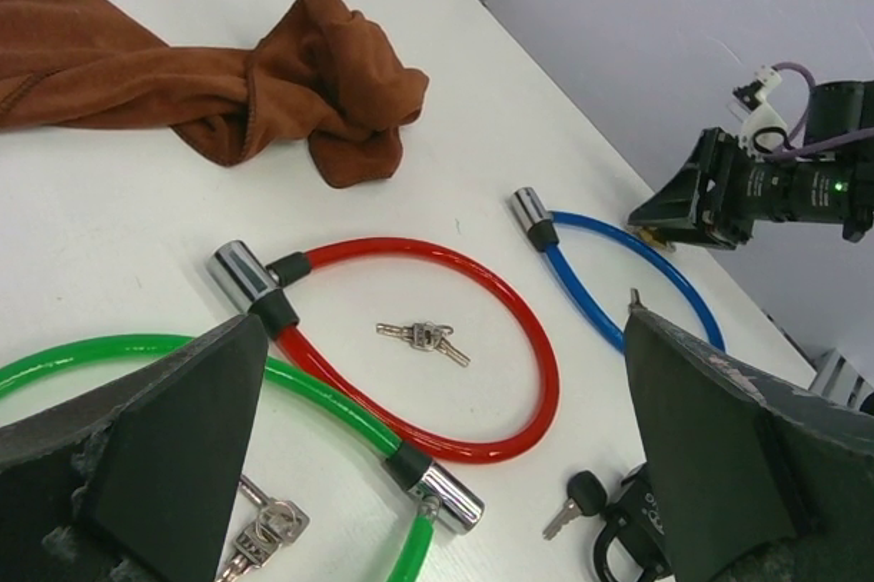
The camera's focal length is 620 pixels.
The side-to-side move that centers the gripper on the key near x=584, y=489 is 9 cm right.
Moving straight along its axis, the tool tip reaches the level of the key near x=584, y=489 after 5 cm.
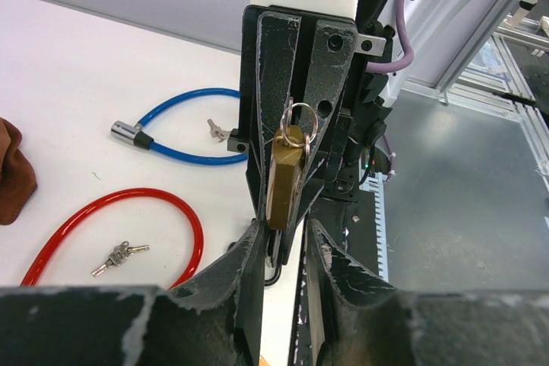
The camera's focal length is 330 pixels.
The side-to-side move that centers the gripper on the small silver key near x=124, y=251 is 20 cm left.
Moving straight along its axis, the tool tip reaches the level of the small silver key near x=124, y=251 after 12 cm.
